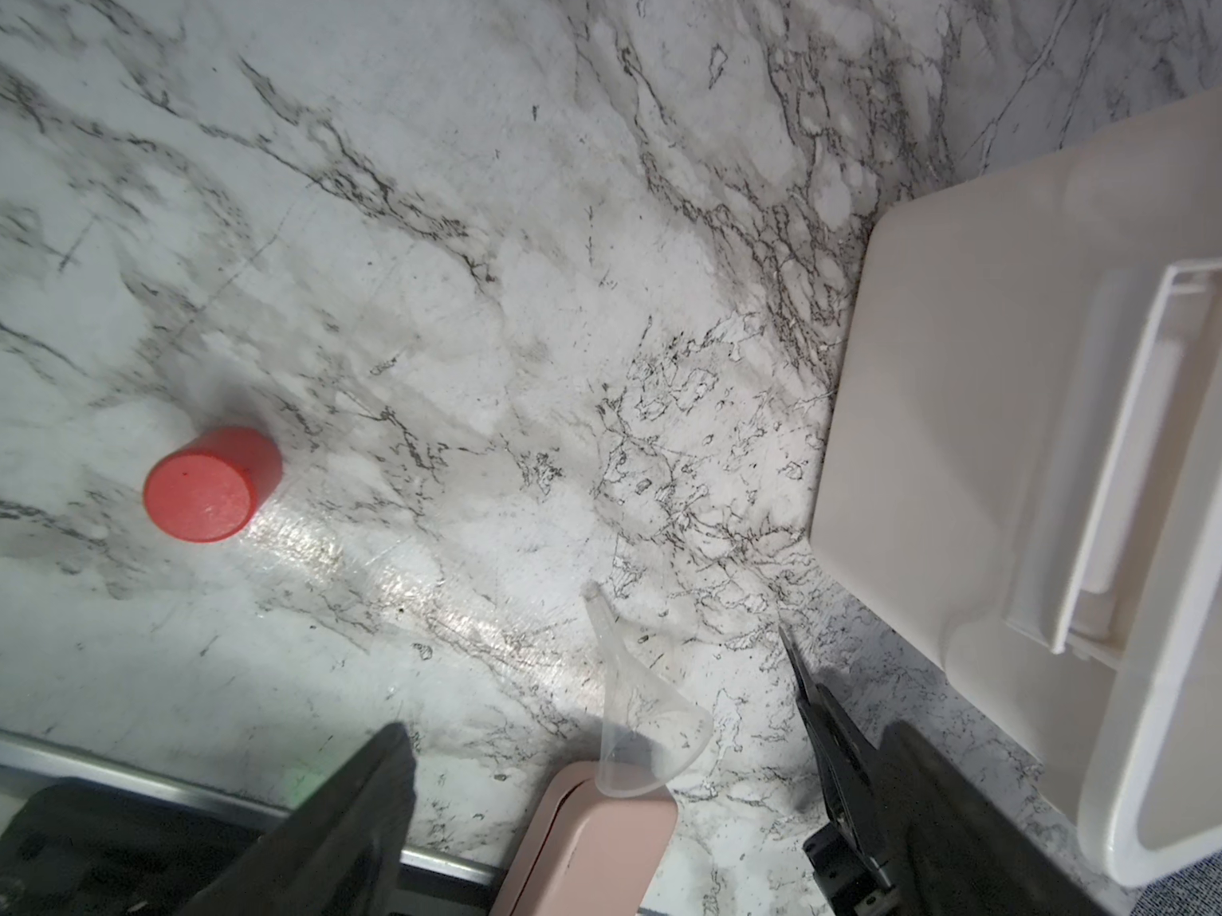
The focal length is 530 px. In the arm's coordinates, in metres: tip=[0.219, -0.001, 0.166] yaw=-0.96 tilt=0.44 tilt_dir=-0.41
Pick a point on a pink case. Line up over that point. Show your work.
Pink case: at (592, 845)
Spot straight below the gripper: (500, 487)
Offset right in the picture ≈ 0.027 m
Offset up in the picture ≈ -0.160 m
Picture right, in the arm's axes = (cos(yaw), sin(yaw)) = (cos(-0.96), sin(-0.96)) = (0.574, -0.819)
Picture up, in the arm's axes = (-sin(yaw), cos(yaw)) = (0.819, 0.574)
Move = offset right * picture right + offset up * picture up = 0.027 * (0.574, -0.819) + (-0.160) * (0.819, 0.574) = (-0.116, -0.114) m
New position = tip + move = (0.219, -0.001) + (-0.116, -0.114) = (0.103, -0.115) m
Distance to move = sqrt((-0.116)^2 + (-0.114)^2) = 0.163 m
Lined up already (within 0.02 m)? 0.163 >= 0.02, so no
